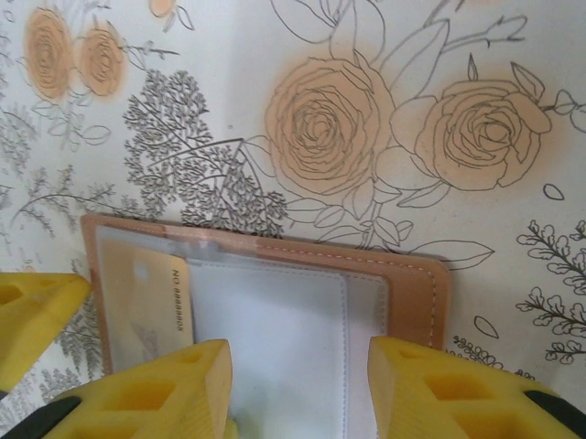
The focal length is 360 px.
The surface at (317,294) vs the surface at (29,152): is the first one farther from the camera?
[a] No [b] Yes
a
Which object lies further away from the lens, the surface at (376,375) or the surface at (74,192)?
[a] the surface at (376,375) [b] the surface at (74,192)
b
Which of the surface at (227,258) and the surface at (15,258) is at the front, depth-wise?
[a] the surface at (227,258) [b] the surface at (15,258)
a
